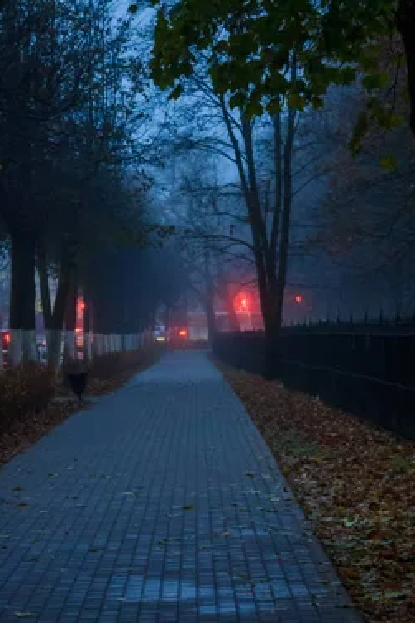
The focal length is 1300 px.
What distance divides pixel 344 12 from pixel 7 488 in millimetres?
6714

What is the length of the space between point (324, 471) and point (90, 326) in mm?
39922

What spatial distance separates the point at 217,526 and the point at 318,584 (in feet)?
8.79

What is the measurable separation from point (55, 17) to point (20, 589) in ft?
61.3

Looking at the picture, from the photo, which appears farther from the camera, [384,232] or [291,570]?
[384,232]

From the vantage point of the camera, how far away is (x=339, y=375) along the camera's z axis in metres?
24.4

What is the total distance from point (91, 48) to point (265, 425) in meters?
8.85

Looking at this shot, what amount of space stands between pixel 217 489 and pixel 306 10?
5943 millimetres

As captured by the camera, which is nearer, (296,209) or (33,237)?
(33,237)

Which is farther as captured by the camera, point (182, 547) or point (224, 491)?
point (224, 491)

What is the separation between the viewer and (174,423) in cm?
2338

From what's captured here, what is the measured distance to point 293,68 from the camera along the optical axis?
10.5 m

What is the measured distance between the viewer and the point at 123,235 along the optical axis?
30501 millimetres

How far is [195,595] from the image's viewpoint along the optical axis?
8192 millimetres

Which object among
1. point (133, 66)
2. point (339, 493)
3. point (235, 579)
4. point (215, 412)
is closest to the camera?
point (235, 579)

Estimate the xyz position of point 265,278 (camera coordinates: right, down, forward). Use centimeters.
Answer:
(176, -100, 3944)

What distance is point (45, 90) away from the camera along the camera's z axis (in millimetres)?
21513

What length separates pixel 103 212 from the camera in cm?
3525

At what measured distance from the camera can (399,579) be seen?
868cm

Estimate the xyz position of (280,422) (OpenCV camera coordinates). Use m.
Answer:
(1.31, 2.00, 23.39)

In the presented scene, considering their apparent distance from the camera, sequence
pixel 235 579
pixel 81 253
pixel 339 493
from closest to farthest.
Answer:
1. pixel 235 579
2. pixel 339 493
3. pixel 81 253

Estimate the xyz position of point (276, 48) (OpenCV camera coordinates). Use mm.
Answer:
(528, -1997, 9896)

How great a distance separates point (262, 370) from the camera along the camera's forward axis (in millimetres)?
44128
